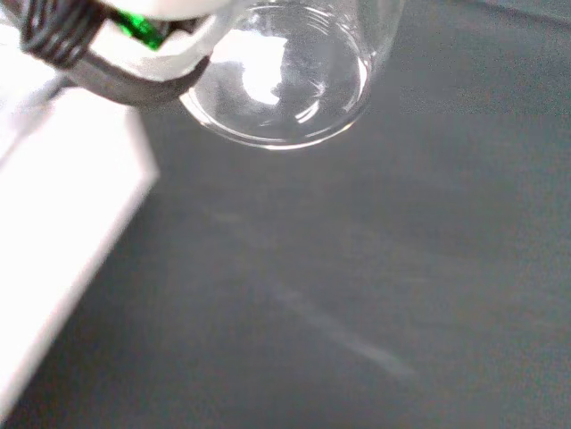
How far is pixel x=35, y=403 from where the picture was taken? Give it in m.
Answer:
Pixel x=35, y=403 sits about 0.203 m away.
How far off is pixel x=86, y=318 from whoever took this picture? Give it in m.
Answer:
Pixel x=86, y=318 sits about 0.222 m away.
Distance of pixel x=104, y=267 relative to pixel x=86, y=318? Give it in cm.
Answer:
Roughly 2.4 cm.
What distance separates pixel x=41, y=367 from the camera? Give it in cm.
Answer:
Somewhere near 21.0 cm.
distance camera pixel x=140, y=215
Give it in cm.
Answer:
Somewhere near 25.1 cm.
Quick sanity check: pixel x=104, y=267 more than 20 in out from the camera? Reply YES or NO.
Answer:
NO
